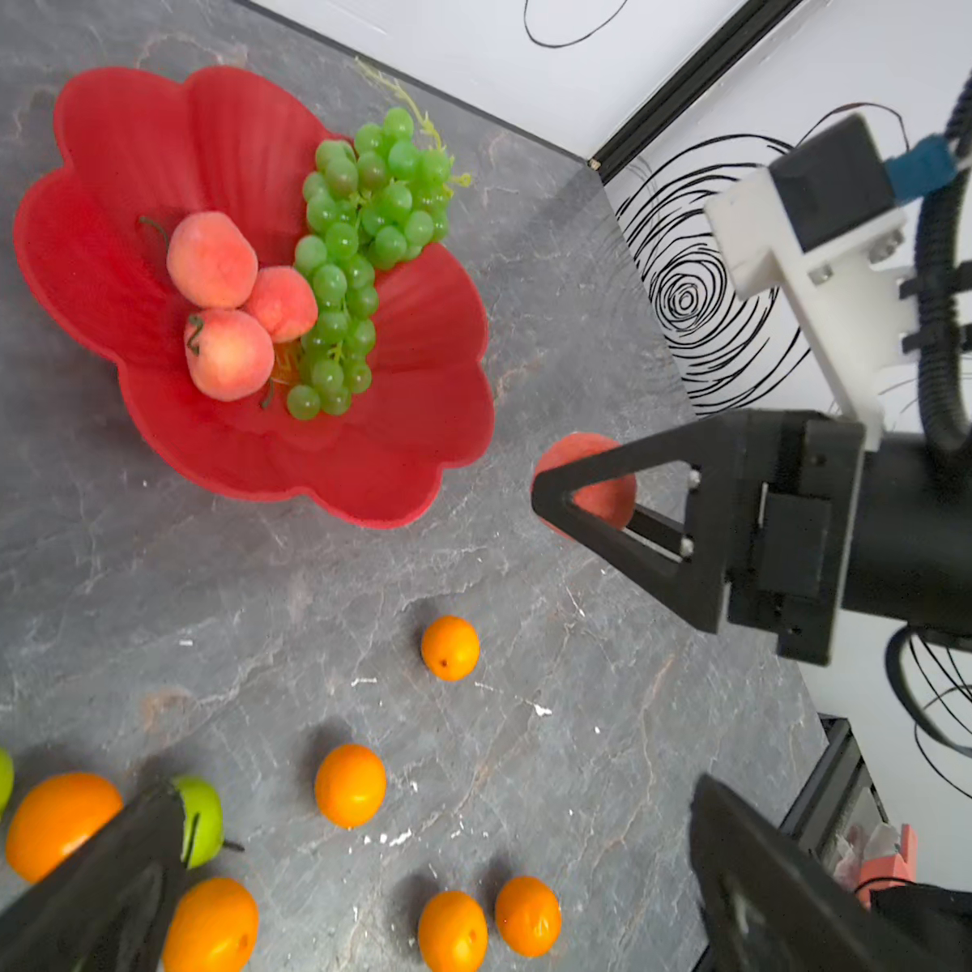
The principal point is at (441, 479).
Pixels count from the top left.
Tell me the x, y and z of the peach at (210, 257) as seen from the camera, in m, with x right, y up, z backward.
(-0.107, 0.102, -0.255)
